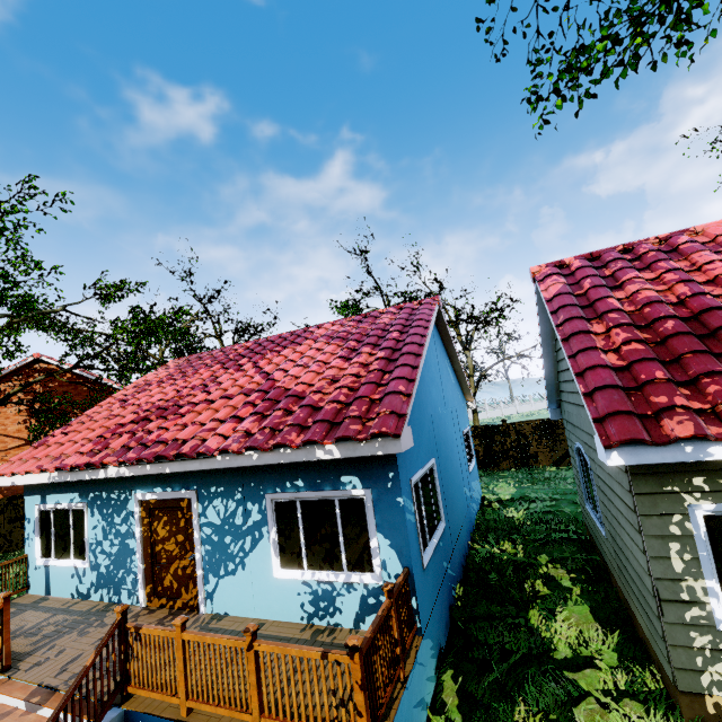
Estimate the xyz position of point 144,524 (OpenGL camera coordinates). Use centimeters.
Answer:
(-450, -340, -752)

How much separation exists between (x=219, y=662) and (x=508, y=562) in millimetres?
6828

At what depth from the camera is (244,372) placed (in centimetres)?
958

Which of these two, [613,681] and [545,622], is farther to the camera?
[545,622]

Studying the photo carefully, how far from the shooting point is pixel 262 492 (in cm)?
645

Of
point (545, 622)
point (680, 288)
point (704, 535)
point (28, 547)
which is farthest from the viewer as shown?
point (28, 547)

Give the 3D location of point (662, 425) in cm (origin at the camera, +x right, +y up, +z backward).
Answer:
(350, -75, -419)

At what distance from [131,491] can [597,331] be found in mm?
9465

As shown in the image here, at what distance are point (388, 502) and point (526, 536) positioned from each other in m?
6.67

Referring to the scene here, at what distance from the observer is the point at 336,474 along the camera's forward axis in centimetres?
592

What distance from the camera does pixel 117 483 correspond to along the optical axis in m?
7.90

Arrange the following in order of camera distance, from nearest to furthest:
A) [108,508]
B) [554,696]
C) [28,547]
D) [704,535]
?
[704,535] → [554,696] → [108,508] → [28,547]

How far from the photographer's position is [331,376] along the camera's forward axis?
7316mm

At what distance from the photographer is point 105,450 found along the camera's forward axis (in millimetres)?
7598

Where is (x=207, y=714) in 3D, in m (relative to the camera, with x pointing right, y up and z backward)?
(-1.85, -4.25, -4.34)

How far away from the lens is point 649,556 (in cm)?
445

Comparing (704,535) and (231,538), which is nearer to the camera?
(704,535)

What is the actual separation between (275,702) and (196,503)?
363 centimetres

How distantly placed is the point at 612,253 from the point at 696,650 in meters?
6.34

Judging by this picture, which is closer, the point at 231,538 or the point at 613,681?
the point at 613,681

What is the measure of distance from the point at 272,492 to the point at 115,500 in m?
4.16

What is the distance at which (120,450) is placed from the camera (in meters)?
7.35

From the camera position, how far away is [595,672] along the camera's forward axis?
5250mm
